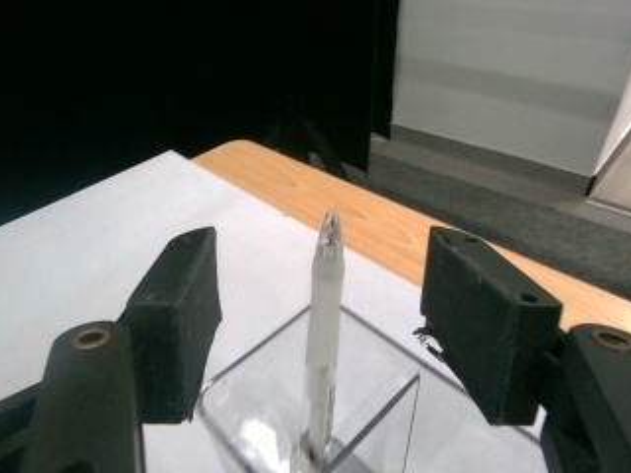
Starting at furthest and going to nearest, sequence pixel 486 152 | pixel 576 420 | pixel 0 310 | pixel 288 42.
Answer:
pixel 486 152
pixel 288 42
pixel 0 310
pixel 576 420

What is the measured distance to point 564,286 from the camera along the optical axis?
32.2cm

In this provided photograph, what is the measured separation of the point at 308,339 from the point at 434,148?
5.569ft

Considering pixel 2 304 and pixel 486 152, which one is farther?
pixel 486 152

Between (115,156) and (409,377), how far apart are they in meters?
0.90

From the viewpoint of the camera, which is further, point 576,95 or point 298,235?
point 576,95

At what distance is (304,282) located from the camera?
310mm

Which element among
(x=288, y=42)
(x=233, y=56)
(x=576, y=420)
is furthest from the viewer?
(x=288, y=42)

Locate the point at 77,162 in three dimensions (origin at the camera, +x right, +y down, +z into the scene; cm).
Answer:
(-47.2, -14.7, 81.5)

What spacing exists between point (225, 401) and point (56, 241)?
30.8 cm

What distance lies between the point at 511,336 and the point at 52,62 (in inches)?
34.35

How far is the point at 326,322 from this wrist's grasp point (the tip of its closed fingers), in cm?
4.2

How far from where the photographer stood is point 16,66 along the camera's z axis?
0.67 meters

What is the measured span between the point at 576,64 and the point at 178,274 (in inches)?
59.82

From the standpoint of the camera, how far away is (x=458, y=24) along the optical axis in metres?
1.45

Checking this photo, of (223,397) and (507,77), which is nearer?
(223,397)

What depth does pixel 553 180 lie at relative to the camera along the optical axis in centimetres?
148.4

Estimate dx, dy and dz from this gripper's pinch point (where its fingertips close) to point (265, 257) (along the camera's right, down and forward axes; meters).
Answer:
(-0.040, 0.010, 0.221)

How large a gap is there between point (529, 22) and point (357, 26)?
1.838ft

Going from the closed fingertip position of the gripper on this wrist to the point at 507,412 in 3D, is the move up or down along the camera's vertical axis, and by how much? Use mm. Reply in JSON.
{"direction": "down", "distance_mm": 24}

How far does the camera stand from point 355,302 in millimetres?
295

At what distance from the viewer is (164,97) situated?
0.95m

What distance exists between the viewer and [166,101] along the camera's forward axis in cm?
96.4

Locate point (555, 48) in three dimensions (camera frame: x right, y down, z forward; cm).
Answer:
(69.6, -55.0, 129.8)

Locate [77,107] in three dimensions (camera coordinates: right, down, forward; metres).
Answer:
(-0.453, -0.246, 0.781)

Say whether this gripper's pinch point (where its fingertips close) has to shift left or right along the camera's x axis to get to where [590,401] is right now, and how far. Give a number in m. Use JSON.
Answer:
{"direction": "right", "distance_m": 0.036}

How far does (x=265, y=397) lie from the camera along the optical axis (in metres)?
0.15
